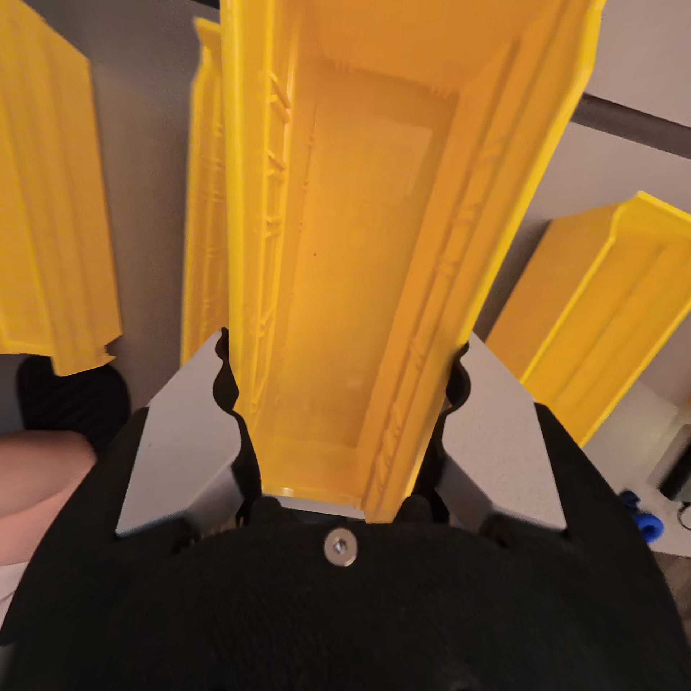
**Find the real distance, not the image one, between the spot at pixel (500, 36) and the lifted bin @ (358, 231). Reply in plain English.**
Looks like 103 mm.

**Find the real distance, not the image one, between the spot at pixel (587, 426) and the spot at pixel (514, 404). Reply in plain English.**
Looks like 308 mm.

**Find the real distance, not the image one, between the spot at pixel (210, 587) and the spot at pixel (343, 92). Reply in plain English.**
Looks like 211 mm.

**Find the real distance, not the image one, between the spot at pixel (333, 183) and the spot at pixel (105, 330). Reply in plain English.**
Looks like 306 mm.

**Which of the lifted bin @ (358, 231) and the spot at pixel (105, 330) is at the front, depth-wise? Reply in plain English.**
The lifted bin @ (358, 231) is closer to the camera.

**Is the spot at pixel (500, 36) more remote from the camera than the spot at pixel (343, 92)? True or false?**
false

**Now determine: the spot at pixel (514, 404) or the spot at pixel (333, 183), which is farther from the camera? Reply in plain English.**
It would be the spot at pixel (333, 183).

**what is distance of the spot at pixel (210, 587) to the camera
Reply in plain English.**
I'd estimate 45 mm.

